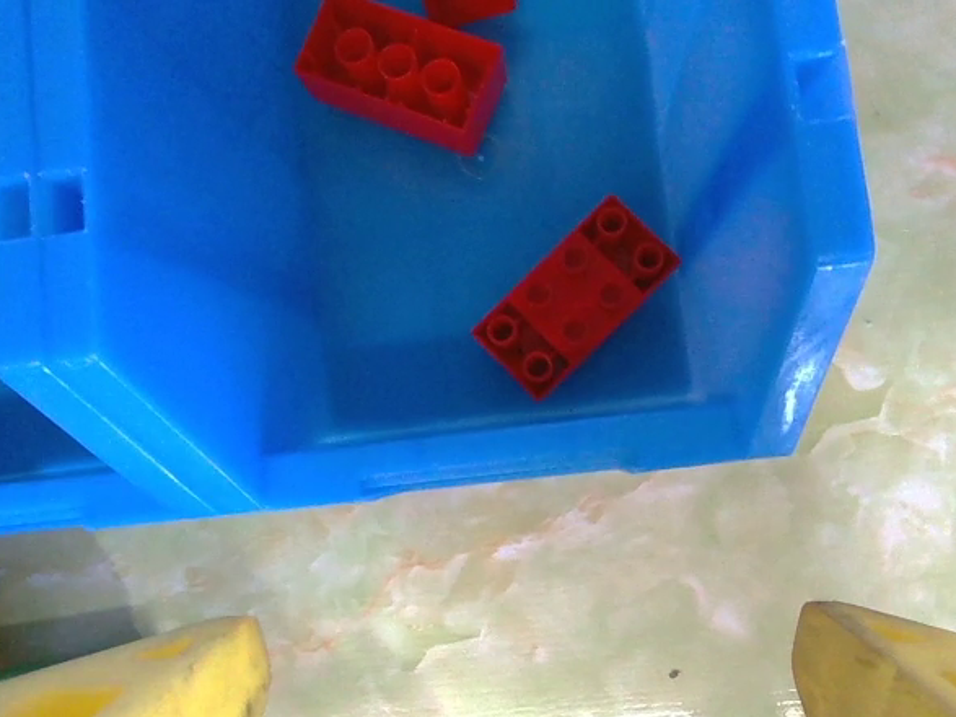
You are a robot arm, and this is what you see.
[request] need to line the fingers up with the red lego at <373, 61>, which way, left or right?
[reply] Looks like left.
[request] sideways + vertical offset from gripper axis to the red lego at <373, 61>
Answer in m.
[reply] Shift 0.051 meters to the left and 0.084 meters up.
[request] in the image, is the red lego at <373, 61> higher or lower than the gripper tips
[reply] The red lego at <373, 61> is higher in the image.
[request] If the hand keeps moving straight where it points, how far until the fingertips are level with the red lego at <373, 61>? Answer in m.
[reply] It's 0.171 meters.
